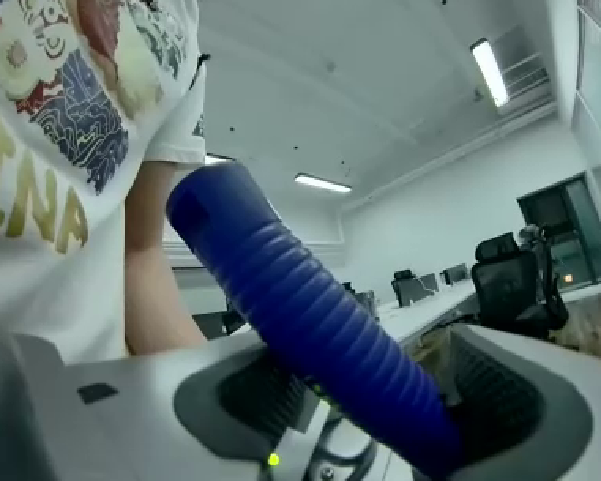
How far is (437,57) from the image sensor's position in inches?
86.96

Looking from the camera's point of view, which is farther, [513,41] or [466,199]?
[466,199]

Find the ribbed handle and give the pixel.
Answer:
[332,336]

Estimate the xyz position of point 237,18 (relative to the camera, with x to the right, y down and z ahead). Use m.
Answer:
(-0.822, -2.198, 1.915)

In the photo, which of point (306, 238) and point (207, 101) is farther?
point (306, 238)

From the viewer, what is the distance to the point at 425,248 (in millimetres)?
4087

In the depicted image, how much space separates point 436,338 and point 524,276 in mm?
2525

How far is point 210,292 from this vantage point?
15.730ft

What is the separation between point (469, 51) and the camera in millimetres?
2004

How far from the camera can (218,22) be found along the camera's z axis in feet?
6.392

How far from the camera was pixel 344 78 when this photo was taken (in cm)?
268.0

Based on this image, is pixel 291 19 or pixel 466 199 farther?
pixel 466 199

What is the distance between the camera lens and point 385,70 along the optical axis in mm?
2508

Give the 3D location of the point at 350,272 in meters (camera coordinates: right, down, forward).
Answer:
(1.184, 0.778, 5.676)

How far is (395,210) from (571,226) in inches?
130.58

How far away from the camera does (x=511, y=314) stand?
3.746 feet

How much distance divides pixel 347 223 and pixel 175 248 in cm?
370.2

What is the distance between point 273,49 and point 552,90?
3.851 metres
